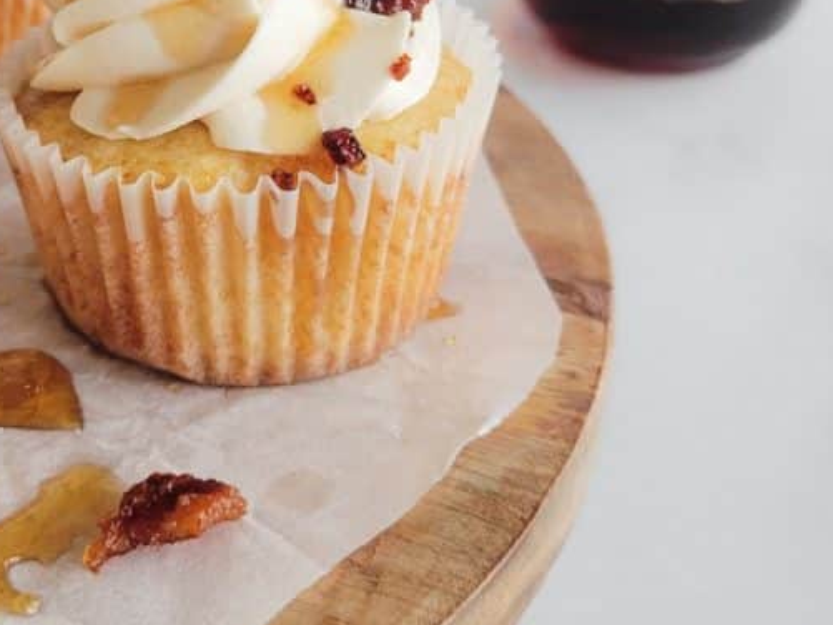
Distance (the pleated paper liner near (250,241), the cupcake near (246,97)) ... 21 millimeters.
